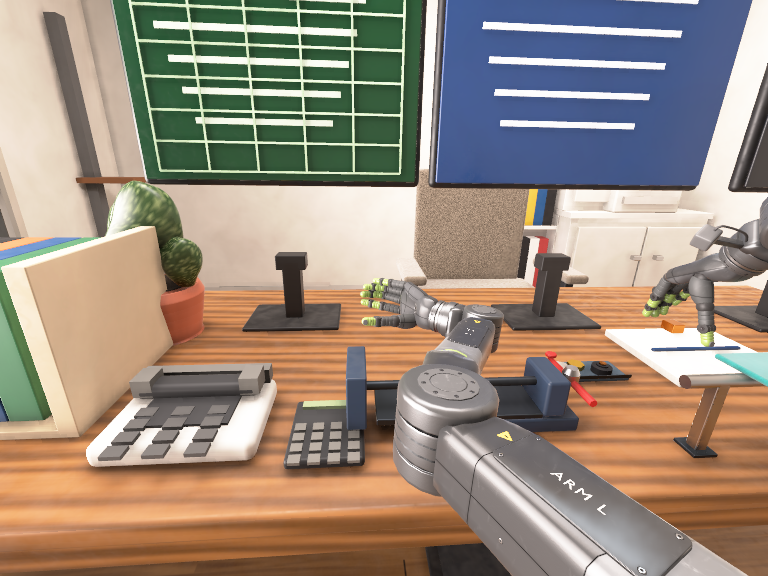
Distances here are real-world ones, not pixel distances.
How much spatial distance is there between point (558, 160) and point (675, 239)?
114.80 inches

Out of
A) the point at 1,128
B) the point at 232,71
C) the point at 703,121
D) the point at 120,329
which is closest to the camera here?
the point at 120,329

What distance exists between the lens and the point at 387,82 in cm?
103.6

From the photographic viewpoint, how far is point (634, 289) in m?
1.662

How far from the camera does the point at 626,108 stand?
3.557 ft

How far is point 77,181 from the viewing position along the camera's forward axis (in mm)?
2696

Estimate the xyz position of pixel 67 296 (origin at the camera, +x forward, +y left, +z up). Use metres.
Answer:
(0.698, 0.617, -0.017)

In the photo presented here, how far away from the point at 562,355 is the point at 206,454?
960mm

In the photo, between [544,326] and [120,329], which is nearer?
[120,329]

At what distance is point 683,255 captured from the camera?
10.659 ft

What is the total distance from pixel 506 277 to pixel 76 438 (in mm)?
2197

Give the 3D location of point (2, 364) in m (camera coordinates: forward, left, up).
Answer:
(0.696, 0.741, -0.149)

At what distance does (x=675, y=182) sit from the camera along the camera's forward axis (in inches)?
46.08

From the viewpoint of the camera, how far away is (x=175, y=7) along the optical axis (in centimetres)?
94.8

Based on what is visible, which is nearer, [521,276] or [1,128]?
[1,128]

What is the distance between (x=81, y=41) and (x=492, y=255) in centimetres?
349.8

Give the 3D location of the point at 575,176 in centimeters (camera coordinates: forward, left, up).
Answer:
(114.1, -61.0, 35.5)

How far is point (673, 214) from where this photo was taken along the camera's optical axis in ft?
10.318

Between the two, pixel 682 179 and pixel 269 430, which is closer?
pixel 269 430

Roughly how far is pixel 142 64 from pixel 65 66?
7.806 ft

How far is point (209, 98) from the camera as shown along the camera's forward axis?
102.2cm

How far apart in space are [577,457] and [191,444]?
28.50 inches

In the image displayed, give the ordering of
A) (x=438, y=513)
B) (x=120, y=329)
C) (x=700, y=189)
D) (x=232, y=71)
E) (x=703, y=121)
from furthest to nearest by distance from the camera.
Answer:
(x=700, y=189), (x=703, y=121), (x=232, y=71), (x=120, y=329), (x=438, y=513)
